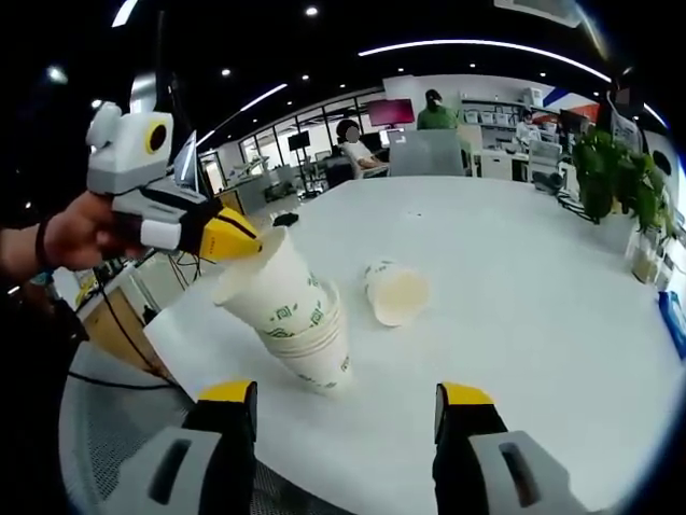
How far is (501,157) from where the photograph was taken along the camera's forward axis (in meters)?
1.947

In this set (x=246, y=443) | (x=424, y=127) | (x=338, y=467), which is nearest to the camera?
(x=246, y=443)

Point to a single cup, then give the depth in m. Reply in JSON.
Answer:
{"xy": [393, 292], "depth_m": 0.260}

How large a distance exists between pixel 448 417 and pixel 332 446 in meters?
0.143

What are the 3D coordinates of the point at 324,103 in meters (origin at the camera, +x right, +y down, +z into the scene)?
(-0.432, -3.624, 4.452)

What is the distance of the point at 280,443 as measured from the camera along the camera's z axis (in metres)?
0.158

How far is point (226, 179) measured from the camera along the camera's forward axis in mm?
4909

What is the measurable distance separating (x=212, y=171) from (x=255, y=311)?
6.213 m

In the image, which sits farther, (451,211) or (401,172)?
(401,172)

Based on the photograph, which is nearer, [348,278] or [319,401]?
[319,401]

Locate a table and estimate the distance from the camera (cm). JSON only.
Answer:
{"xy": [516, 247], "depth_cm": 35.2}

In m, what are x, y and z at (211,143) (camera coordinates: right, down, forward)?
(-3.413, -3.050, 4.699)

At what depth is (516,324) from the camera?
0.696ft

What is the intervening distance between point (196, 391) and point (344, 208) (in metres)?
0.659

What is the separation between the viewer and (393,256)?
1.365ft

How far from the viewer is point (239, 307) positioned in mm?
124

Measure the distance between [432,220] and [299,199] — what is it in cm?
412.7

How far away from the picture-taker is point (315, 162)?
442.7 centimetres

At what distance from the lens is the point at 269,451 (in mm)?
149
